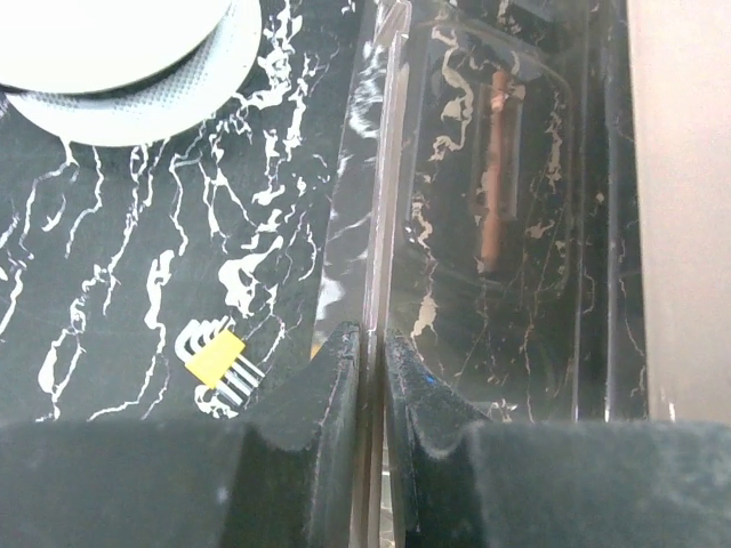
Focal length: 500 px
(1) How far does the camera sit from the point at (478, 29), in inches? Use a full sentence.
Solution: In this image, the depth of the point at (478, 29) is roughly 14.6 in.
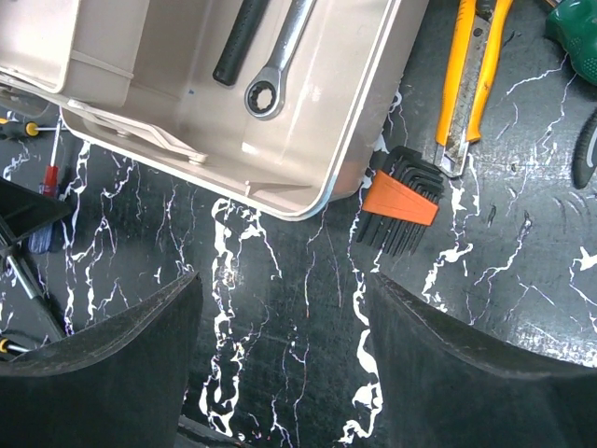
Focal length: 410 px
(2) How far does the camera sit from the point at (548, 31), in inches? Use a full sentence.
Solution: In this image, the depth of the point at (548, 31) is roughly 9.9 in.
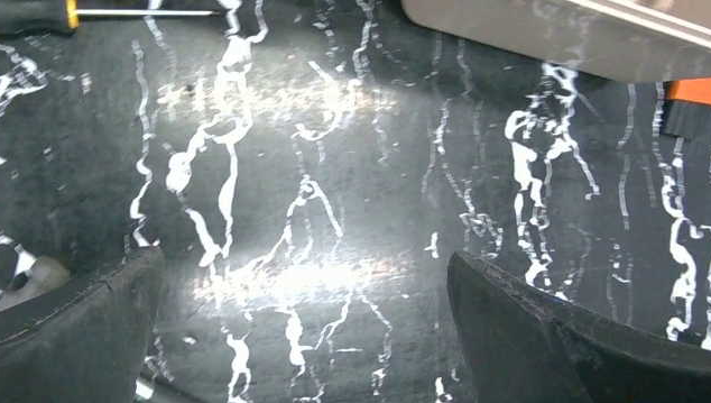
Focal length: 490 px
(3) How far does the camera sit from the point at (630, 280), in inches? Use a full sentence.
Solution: In this image, the depth of the point at (630, 280) is roughly 14.8 in.
